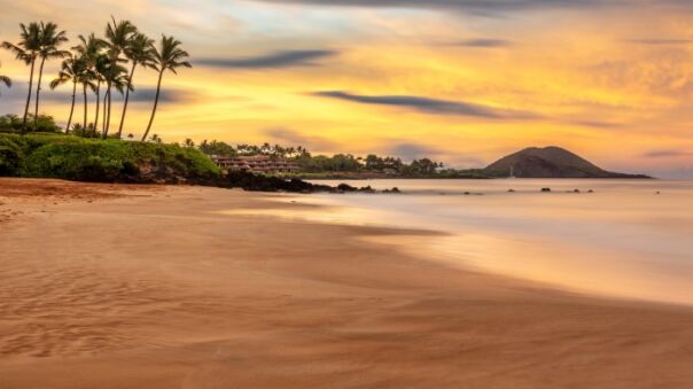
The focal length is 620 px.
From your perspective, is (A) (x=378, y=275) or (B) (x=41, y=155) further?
(B) (x=41, y=155)

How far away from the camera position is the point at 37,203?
22825 mm

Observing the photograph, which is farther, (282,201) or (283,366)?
(282,201)

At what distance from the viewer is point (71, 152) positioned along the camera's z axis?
5051 cm

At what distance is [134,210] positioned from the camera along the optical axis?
2230cm

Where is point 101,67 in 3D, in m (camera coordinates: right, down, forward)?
(-26.75, -14.19, 71.01)

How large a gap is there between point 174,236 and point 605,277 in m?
8.96

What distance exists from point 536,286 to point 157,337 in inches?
238

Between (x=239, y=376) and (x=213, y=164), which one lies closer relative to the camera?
(x=239, y=376)

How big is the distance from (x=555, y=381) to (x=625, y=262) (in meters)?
10.7

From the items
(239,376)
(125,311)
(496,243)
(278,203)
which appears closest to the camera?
(239,376)

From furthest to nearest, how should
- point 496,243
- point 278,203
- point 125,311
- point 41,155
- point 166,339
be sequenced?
point 41,155 > point 278,203 > point 496,243 > point 125,311 > point 166,339

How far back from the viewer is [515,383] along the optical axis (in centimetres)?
445

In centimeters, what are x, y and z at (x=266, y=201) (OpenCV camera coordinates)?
(-451, 36, 3686)

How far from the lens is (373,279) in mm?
9451

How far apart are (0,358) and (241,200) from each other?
3132cm

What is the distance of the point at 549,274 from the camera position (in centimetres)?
1135

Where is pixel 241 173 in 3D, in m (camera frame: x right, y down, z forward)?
(-10.20, -2.13, 62.97)

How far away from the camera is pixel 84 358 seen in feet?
16.4

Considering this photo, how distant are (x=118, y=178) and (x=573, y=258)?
44.4 metres

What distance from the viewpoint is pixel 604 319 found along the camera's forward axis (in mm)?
6672

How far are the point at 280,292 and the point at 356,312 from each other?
4.80 feet

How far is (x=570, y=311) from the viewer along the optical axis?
280 inches
